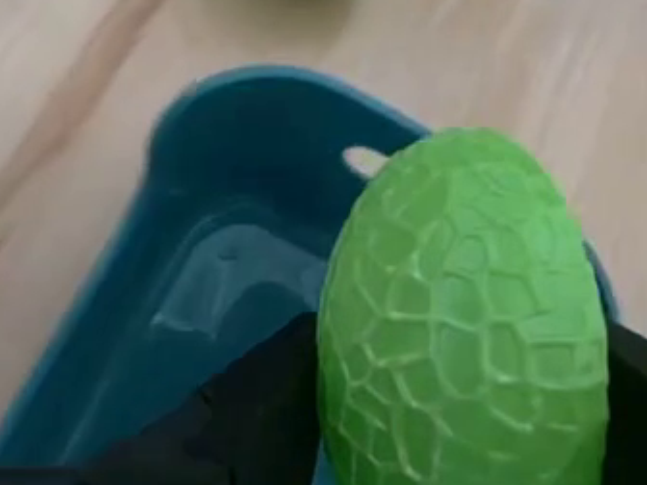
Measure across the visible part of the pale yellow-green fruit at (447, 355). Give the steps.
Real size ~ 3.9 cm
Endpoints: (316, 344), (608, 370)
Size in the image = sqrt((608 - 316)**2 + (370 - 344)**2) = 293 px
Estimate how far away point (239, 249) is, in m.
0.16
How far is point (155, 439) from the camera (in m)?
0.06
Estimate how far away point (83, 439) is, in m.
0.14
